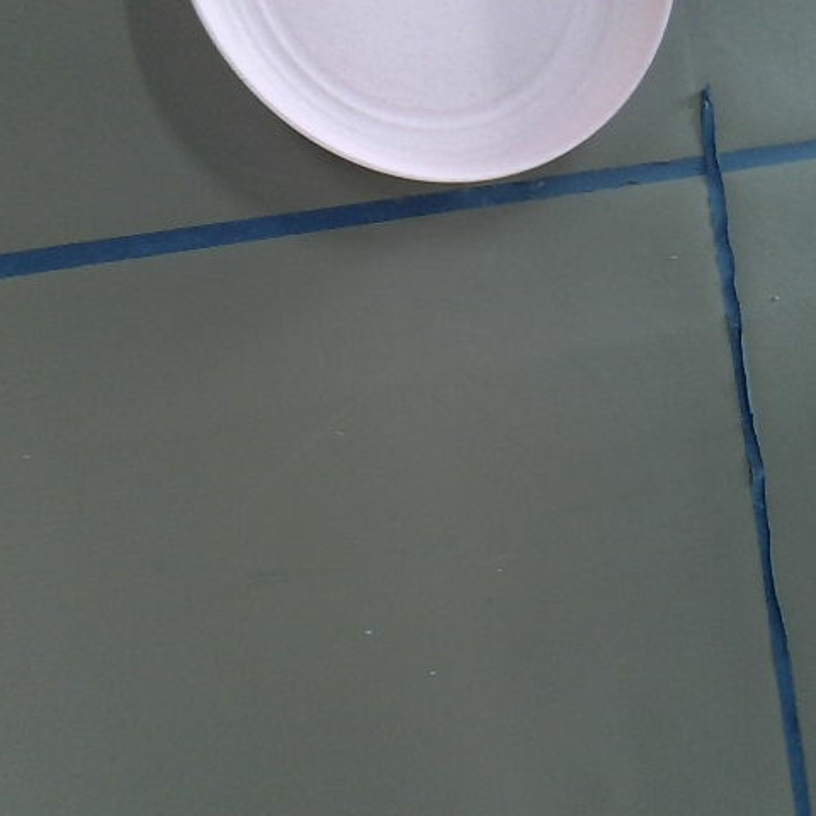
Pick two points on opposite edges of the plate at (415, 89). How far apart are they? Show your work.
Real size ≈ 17.2 cm
Edge pixels: (252, 90), (633, 90)
Apparent size = 633 − 252 = 381 px
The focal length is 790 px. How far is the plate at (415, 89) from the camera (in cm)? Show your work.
Distance = focal length × real size ÷ apparent size = 790 × 17.2 ÷ 381 = 35.7 cm
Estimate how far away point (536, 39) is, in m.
0.373
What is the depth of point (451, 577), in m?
0.385
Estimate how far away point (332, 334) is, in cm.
36.6
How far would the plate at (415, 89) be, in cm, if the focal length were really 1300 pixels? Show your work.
Distance = focal length × real size ÷ apparent size = 1300 × 17.2 ÷ 381 = 58.7 cm
